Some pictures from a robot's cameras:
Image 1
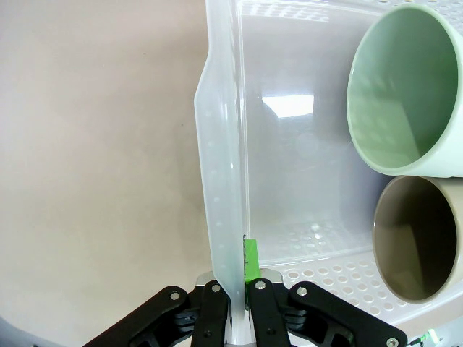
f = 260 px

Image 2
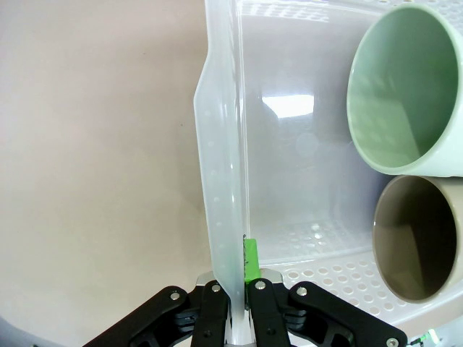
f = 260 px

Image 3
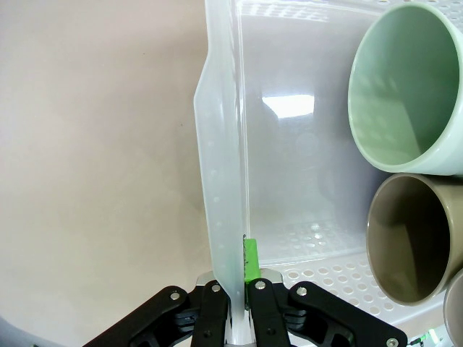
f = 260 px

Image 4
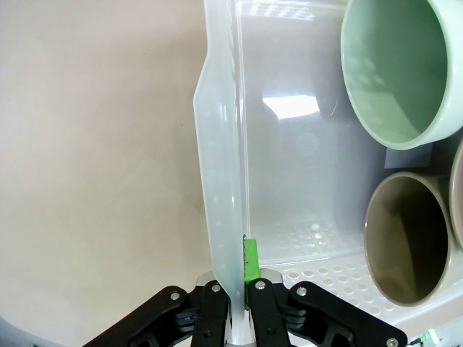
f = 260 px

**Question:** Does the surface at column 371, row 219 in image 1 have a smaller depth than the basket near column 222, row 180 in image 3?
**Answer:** no

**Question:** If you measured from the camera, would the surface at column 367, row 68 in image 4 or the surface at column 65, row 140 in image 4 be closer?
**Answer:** the surface at column 367, row 68 in image 4

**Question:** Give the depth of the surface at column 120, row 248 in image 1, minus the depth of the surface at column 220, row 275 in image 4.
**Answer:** 4.2 in

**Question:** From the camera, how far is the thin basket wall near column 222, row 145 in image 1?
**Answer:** 3.4 in

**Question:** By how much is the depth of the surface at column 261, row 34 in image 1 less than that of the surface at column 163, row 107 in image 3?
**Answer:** 0.9 in

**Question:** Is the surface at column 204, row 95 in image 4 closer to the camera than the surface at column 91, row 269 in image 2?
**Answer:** yes

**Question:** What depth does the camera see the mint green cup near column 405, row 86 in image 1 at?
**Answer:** 5.4 in

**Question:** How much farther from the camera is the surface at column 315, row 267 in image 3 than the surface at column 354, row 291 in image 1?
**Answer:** 1.3 in

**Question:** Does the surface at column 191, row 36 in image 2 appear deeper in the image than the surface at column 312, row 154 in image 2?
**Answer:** no

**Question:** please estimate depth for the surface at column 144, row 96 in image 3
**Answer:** 6.3 in

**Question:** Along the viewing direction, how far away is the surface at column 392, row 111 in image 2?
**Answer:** 6.0 in

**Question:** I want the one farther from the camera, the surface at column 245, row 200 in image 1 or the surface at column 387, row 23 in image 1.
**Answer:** the surface at column 245, row 200 in image 1

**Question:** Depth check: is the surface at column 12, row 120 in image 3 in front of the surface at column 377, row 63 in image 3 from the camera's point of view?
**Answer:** no

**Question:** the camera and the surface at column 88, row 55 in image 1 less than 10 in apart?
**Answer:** yes

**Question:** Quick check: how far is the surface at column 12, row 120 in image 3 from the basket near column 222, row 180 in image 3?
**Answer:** 7.9 in

